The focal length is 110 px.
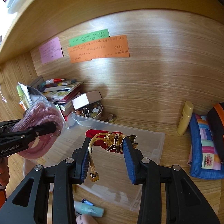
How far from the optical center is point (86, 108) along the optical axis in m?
0.337

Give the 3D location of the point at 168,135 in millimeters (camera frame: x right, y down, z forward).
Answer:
(173, 71, 288)

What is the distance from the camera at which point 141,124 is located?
35.0cm

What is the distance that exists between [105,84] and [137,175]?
31.0 cm

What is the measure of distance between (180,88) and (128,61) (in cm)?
16.4

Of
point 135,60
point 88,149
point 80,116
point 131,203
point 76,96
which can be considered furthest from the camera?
point 76,96

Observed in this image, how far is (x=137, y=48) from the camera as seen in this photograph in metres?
0.238

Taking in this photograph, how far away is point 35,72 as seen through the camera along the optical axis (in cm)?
42.0

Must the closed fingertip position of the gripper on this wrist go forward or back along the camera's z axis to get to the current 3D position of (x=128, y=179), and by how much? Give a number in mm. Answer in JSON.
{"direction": "forward", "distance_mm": 77}

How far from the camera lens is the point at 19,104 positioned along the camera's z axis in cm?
36.1

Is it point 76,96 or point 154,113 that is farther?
point 76,96

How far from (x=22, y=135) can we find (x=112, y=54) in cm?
28.6

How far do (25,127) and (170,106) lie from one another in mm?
367

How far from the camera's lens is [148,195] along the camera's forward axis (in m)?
0.043

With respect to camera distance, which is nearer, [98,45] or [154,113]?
[98,45]

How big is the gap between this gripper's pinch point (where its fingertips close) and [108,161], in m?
0.151

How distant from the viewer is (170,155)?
0.233m

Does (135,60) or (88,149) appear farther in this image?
(135,60)

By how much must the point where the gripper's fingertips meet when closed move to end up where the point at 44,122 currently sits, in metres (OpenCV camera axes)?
(-0.109, -0.022, 0.027)

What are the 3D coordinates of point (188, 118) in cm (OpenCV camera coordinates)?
(20.4, 1.5, 23.2)

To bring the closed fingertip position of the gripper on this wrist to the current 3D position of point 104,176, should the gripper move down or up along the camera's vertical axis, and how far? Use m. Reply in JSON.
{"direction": "down", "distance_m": 0.113}

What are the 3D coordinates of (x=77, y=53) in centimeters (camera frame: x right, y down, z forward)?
(-11.3, -19.8, 30.4)

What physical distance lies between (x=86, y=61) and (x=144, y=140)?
291 millimetres

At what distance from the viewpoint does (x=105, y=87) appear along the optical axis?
1.139 feet

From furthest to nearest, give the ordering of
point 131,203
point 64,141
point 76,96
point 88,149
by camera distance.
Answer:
point 76,96
point 64,141
point 131,203
point 88,149

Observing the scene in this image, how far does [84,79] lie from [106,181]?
0.328m

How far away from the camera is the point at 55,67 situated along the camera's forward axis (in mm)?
368
